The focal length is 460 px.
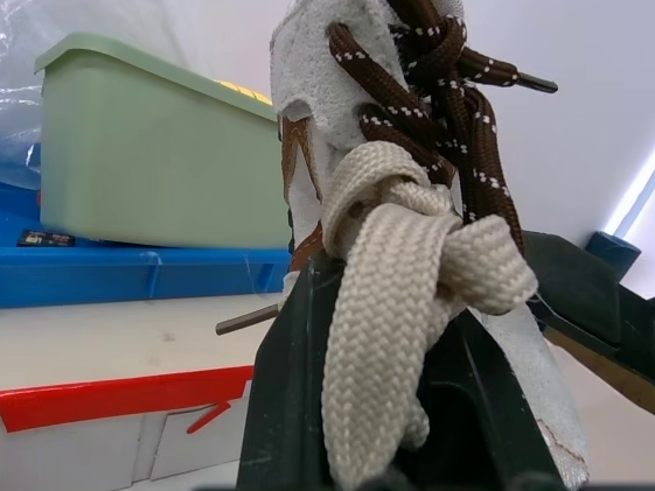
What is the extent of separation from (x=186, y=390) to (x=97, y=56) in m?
0.264

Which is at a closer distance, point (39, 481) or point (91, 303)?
point (39, 481)

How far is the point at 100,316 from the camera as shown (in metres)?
0.381

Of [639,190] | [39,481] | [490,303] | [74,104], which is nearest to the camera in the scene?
[490,303]

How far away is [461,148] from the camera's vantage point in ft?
0.283

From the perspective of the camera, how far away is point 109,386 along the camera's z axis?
8.92 inches

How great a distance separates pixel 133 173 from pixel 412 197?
35.0cm

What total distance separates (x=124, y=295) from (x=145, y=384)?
18.6 centimetres

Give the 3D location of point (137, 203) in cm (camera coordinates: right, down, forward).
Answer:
(-15.7, -3.5, 37.6)

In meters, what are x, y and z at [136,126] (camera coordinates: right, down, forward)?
(-0.155, -0.097, 0.367)

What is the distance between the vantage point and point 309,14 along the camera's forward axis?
3.44 inches

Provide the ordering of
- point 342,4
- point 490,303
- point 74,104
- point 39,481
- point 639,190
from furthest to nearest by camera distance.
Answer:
point 639,190
point 74,104
point 39,481
point 342,4
point 490,303

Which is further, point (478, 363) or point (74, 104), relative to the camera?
point (74, 104)

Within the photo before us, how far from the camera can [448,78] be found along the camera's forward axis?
0.087 metres

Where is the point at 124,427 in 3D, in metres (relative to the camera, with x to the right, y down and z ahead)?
(-0.108, 0.097, 0.243)

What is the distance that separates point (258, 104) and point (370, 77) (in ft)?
1.259

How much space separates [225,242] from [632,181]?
1316 mm

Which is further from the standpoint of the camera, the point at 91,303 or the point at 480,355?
the point at 91,303

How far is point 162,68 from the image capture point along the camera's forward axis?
37.4 cm

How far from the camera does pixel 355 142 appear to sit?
0.085 meters

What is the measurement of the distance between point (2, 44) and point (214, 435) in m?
0.420

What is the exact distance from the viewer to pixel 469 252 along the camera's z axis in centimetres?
6.1

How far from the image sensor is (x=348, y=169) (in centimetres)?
7.7
